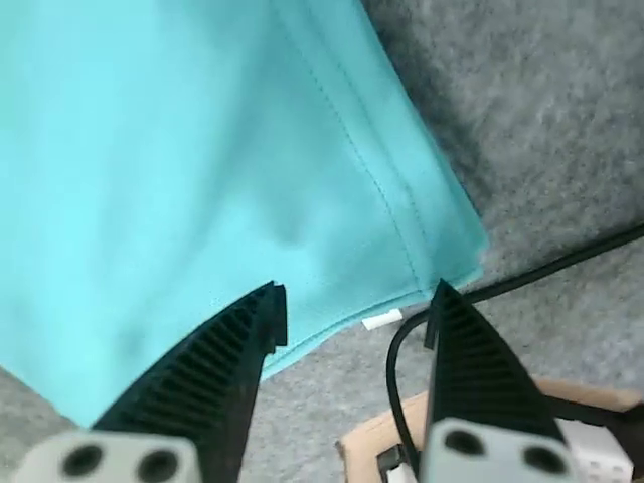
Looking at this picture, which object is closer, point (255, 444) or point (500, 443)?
point (500, 443)

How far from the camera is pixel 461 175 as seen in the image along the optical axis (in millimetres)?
139

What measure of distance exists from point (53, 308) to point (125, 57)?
101 millimetres

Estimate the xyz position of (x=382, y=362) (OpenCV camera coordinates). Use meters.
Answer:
(0.026, 0.050, 0.179)

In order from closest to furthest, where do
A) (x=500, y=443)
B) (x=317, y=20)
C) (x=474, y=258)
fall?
(x=500, y=443), (x=317, y=20), (x=474, y=258)

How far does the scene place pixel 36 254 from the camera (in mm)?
161

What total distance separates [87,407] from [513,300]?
0.184 meters

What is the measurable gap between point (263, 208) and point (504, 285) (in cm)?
8.5

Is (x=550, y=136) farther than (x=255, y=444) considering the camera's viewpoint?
No

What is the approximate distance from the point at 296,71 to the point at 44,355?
154mm

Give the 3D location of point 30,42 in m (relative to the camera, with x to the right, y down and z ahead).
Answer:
(-0.078, -0.053, 0.126)

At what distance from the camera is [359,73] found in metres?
0.126

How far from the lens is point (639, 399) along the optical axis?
0.595ft

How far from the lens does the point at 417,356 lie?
0.176 meters

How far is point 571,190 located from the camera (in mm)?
139

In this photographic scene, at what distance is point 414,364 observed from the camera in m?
0.179

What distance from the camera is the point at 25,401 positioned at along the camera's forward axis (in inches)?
8.14

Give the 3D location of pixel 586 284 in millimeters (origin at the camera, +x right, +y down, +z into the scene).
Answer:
(91, 17, 155)

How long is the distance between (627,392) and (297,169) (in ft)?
0.518

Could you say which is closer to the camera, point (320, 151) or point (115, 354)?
point (320, 151)

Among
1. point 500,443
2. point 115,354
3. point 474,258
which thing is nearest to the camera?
point 500,443

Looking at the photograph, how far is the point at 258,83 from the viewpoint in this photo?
0.130 m

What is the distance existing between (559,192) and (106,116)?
0.447ft
